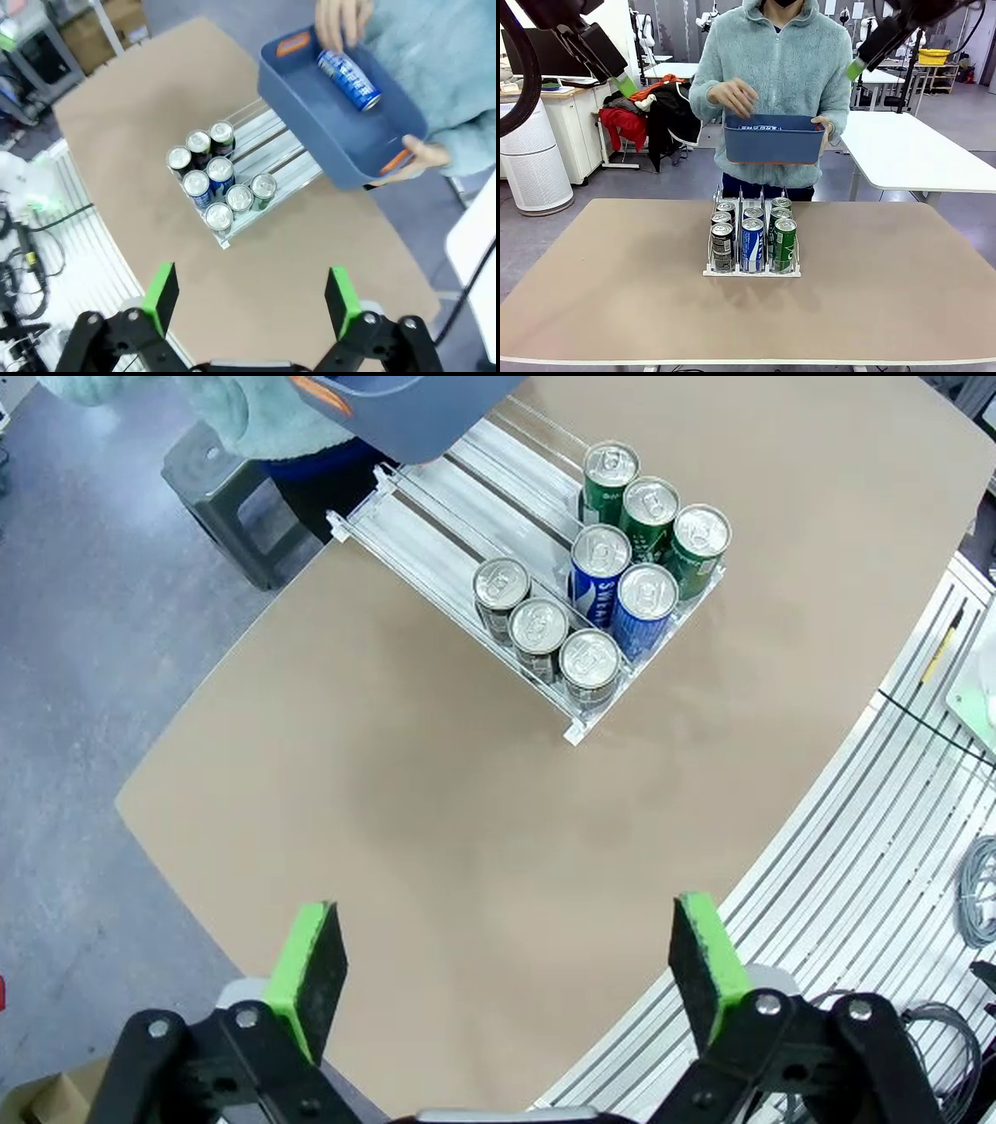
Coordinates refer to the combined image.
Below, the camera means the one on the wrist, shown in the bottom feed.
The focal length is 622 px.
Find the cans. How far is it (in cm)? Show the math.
Pixel: (599, 582)
Endpoints: (571, 564), (617, 581)
Size in pixels = √((617 - 571)² + (581 - 564)²) = 49 px
Physical size ≈ 4.1 cm
Depth = focal length × physical size / size in pixels = 622 × 4.1 / 49 = 52.0 cm
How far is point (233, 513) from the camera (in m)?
1.367
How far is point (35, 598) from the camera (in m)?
1.752
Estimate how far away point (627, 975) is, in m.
0.582
